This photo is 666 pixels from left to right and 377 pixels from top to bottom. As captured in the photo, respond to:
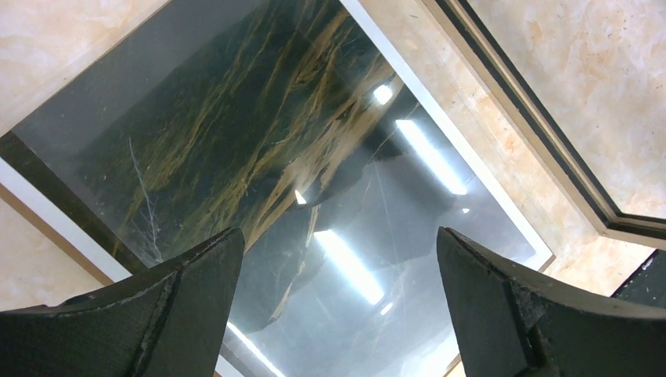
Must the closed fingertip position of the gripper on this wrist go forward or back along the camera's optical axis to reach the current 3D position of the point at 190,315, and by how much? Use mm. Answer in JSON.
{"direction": "back", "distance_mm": 54}

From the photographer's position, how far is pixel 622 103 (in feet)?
1.16

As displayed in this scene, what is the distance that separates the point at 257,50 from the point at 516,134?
253 millimetres

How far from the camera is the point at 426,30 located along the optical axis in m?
0.31

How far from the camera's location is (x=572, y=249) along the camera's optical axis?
1.152 ft

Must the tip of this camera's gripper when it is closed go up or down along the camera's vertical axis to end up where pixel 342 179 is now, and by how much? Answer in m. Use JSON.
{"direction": "up", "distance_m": 0.027}

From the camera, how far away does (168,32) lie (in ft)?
0.85

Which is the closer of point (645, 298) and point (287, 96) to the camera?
point (287, 96)

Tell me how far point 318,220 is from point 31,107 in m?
0.23

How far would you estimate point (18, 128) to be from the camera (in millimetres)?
244

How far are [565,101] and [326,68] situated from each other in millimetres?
246

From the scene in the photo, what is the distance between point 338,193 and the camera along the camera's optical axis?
295 millimetres

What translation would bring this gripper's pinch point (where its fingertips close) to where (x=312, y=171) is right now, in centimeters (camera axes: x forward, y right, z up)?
(14.0, -2.2, 3.4)

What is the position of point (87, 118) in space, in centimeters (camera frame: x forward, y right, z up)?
(25.3, -18.9, 5.3)

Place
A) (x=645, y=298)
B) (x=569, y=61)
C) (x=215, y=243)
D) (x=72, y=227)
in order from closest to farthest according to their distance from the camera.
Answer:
(x=215, y=243), (x=72, y=227), (x=569, y=61), (x=645, y=298)

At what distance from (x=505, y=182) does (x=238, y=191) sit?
9.89 inches

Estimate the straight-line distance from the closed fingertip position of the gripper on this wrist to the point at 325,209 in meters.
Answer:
0.14

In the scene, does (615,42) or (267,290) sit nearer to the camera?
(267,290)

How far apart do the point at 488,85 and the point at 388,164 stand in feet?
0.41

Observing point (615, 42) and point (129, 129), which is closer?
point (129, 129)

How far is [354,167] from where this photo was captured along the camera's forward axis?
0.30m

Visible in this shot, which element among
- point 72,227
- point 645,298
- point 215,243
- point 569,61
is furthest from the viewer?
point 645,298

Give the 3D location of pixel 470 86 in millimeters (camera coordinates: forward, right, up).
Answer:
(318, 124, 96)

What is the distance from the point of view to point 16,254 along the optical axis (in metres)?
0.25

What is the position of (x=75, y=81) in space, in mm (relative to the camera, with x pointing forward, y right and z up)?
(250, -196, 80)

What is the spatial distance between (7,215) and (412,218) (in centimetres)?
31.9

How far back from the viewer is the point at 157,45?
0.26 m
